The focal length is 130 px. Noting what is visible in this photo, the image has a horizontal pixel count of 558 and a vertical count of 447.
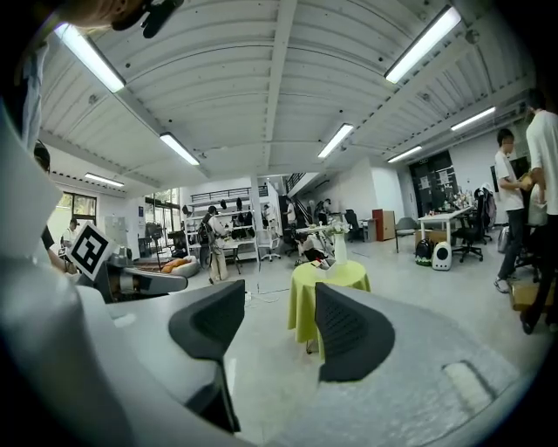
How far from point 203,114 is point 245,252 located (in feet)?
11.659

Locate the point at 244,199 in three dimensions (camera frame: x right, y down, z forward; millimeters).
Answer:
(-968, -582, 3655)

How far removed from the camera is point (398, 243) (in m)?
2.819

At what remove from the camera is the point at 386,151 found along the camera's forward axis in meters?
3.188

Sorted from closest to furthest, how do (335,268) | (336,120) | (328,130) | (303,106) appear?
(335,268)
(303,106)
(336,120)
(328,130)

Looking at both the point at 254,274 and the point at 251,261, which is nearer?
the point at 254,274

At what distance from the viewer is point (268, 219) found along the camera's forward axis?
624.3cm

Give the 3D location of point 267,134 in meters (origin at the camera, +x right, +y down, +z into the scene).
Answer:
(-0.221, -1.642, 2.289)

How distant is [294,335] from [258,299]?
2.627 feet

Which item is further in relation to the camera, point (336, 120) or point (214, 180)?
point (214, 180)

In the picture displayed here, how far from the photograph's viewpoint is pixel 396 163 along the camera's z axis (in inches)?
147.83

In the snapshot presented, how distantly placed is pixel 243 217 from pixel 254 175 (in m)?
1.433

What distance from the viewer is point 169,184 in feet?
11.969

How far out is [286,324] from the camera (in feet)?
3.696

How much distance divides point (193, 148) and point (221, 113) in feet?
4.024

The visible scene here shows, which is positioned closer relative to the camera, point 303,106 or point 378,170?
point 303,106

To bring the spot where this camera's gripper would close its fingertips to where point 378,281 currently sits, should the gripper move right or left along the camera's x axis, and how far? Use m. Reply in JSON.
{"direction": "right", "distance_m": 1.452}

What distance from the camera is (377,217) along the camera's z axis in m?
3.566

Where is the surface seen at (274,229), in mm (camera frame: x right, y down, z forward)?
(-215, 437, 6272)

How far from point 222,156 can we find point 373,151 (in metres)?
4.470

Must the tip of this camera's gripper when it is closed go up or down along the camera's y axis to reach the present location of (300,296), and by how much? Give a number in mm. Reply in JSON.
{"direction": "down", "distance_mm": 395}

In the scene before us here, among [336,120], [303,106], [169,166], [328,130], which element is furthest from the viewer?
[169,166]

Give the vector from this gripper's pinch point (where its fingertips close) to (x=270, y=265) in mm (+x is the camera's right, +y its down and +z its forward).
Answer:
(-182, 1032, 2920)

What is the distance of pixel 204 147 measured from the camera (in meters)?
2.478

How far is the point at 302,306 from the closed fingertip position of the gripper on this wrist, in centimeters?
76.0

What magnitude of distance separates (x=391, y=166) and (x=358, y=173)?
1.323 metres

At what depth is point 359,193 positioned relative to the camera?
13.795ft
